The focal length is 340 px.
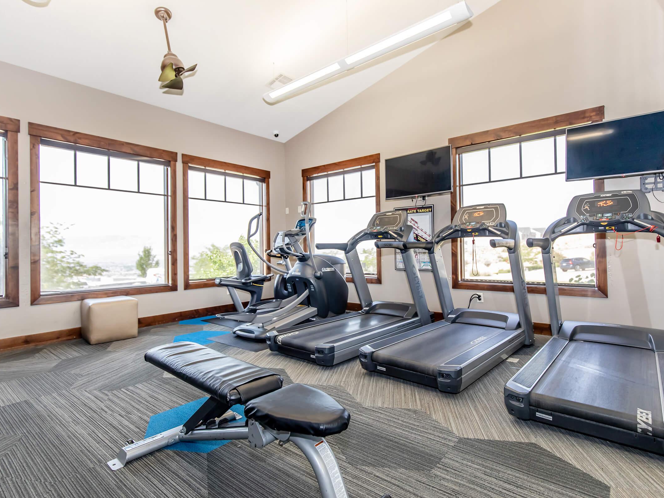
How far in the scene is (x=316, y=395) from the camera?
4.78 feet

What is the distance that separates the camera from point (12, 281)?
4157 mm

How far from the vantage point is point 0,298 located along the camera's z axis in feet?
13.5

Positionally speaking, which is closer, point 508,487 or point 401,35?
point 508,487

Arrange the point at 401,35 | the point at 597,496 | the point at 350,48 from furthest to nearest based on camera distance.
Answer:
the point at 350,48, the point at 401,35, the point at 597,496

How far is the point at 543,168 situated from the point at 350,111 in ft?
11.1

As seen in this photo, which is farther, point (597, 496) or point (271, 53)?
point (271, 53)

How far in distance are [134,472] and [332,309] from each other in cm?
348

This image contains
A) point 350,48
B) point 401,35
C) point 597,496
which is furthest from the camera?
point 350,48

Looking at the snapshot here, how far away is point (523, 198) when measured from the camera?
188 inches

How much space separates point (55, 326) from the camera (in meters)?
4.49

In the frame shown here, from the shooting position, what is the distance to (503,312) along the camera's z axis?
4.09 metres

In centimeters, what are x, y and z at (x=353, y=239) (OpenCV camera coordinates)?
(27, -12, 452)

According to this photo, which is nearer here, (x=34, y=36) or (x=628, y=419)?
(x=628, y=419)

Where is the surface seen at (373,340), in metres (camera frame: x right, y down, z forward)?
(0.46, 1.04, 3.92)

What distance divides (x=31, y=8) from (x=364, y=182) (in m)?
4.83

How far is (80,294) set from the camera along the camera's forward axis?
4.69 meters

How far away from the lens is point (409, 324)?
437 centimetres

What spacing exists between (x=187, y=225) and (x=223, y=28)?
302 cm

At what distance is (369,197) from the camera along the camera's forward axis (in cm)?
621

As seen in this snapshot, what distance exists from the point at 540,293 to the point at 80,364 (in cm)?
553

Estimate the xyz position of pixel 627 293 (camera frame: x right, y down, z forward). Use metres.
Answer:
(3.40, 0.51, 4.03)

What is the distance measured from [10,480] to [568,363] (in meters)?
3.78
